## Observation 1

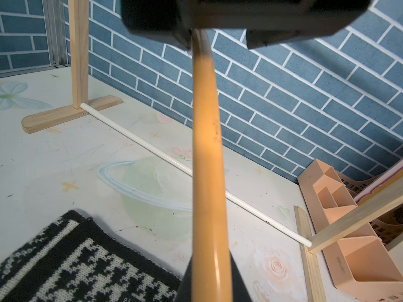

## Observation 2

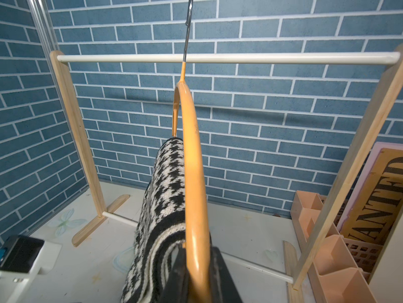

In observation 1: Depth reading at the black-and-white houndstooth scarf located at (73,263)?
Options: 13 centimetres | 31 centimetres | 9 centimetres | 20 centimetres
20 centimetres
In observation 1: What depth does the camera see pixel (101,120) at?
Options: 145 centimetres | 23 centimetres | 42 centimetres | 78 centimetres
42 centimetres
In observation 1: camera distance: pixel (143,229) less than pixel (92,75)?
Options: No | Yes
Yes
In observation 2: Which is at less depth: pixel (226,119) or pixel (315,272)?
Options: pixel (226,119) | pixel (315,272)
pixel (315,272)
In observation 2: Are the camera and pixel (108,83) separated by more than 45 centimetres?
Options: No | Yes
Yes
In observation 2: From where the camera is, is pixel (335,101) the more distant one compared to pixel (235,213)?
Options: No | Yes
No
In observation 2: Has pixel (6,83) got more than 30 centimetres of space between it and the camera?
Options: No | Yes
Yes
